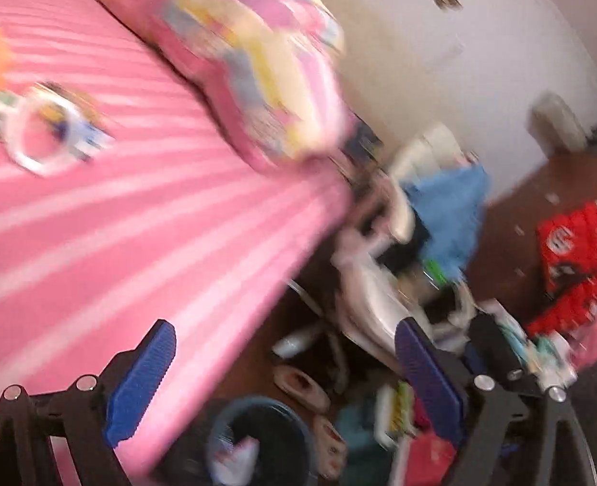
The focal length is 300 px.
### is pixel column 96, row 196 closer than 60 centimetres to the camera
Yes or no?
Yes.

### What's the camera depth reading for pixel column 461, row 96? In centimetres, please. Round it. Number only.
145

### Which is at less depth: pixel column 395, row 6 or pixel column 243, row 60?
pixel column 243, row 60

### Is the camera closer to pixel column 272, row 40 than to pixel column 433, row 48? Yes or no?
Yes.

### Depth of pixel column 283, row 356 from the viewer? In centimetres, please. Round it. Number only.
110

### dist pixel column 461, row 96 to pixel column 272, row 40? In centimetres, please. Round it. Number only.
144

